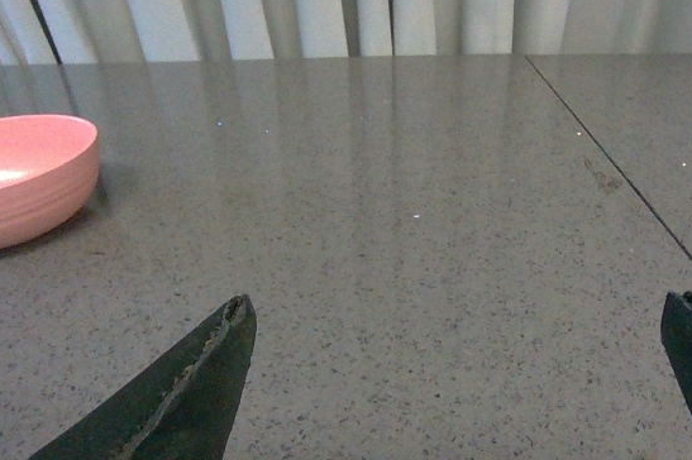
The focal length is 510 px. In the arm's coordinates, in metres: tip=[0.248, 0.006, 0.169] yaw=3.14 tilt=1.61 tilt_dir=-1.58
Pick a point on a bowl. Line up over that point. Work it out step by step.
Bowl: pixel (36, 178)
Where the gripper would land: below the picture
Offset right in the picture ≈ -0.222 m
Offset up in the picture ≈ 0.182 m
Picture right, in the arm's axes = (cos(yaw), sin(yaw)) = (cos(3.14), sin(3.14)) = (-1.000, 0.002)
Picture up, in the arm's axes = (-sin(yaw), cos(yaw)) = (-0.002, -1.000)
Move = offset right · picture right + offset up · picture up = -0.222 · (-1.000, 0.002) + 0.182 · (-0.002, -1.000) = (0.222, -0.182) m
Target = tip + move = (0.248, 0.006) + (0.222, -0.182) = (0.470, -0.176) m
Distance to move = √(0.222² + (-0.182)²) = 0.287 m
Lined up already (within 0.02 m)? 0.287 ≥ 0.02, so no
